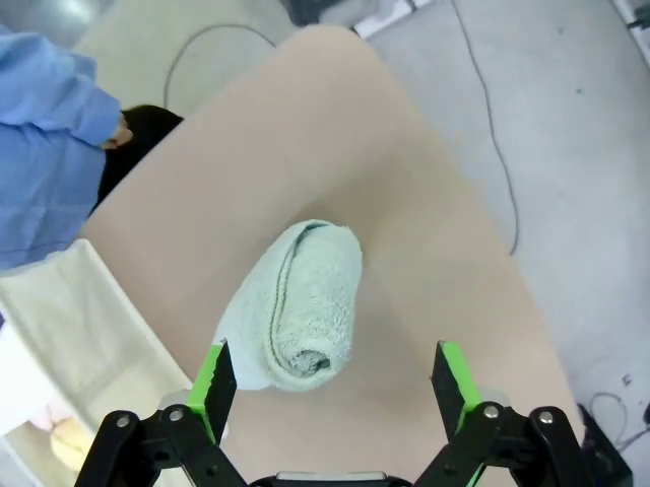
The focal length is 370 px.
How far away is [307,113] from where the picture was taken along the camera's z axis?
0.304 m

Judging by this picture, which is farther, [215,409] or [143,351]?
[143,351]

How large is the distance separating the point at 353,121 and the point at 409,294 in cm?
16.3

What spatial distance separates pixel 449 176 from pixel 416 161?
0.031 metres

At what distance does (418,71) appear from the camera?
43.74 inches

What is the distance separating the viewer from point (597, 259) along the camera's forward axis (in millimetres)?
1177

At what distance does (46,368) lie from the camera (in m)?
0.223

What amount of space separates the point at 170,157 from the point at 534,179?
4.006ft

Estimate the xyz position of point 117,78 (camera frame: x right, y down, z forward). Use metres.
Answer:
(-0.830, -0.692, 1.193)

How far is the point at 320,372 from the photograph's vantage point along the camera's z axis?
0.414 feet

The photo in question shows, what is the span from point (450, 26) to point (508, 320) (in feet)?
3.766

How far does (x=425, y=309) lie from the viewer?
33.4cm

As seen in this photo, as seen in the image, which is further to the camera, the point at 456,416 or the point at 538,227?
the point at 538,227

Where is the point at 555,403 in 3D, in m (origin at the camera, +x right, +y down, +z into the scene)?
(0.270, 0.178, 0.348)

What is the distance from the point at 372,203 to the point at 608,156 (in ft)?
4.402

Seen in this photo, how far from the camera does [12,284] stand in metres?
0.230

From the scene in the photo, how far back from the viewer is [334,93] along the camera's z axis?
0.978 feet

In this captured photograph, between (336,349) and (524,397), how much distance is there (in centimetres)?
33.6

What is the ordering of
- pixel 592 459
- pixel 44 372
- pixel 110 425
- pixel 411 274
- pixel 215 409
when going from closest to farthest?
1. pixel 110 425
2. pixel 215 409
3. pixel 44 372
4. pixel 411 274
5. pixel 592 459

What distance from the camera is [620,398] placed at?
129.6cm

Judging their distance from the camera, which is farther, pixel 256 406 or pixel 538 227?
pixel 538 227

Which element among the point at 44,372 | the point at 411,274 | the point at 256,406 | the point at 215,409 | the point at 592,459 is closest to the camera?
the point at 215,409

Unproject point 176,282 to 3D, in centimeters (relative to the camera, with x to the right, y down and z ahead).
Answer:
(-15.0, 3.1, 35.0)
